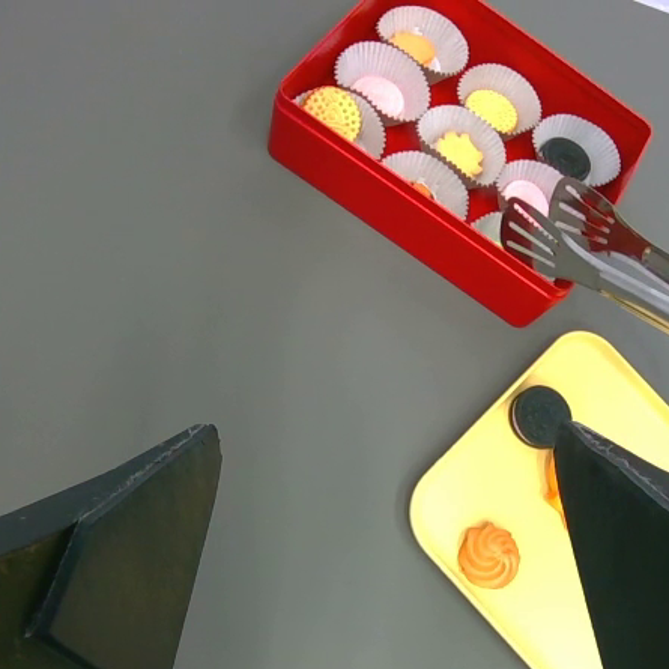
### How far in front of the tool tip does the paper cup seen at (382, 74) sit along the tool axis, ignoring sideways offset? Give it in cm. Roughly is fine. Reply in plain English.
Along where the gripper points, the separation between its tips and the paper cup seen at (382, 74) is 41 centimetres.

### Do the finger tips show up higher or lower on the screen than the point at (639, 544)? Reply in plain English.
The finger tips are higher in the picture.

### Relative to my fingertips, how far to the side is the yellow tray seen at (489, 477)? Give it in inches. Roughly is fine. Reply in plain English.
Lining my fingers up with the yellow tray seen at (489, 477) takes a sideways move of 3 inches right.

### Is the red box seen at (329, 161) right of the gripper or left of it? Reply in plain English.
To center on the red box seen at (329, 161), the arm must translate left.

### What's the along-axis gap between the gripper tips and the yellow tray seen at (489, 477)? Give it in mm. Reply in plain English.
Along the tool axis, the yellow tray seen at (489, 477) sits beyond the tool tip by 120 millimetres.

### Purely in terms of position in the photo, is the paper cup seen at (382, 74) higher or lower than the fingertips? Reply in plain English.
In the photo, the paper cup seen at (382, 74) appears higher than the fingertips.

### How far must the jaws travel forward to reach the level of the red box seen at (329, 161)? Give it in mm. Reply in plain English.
Along the tool axis, the red box seen at (329, 161) sits beyond the tool tip by 292 millimetres.

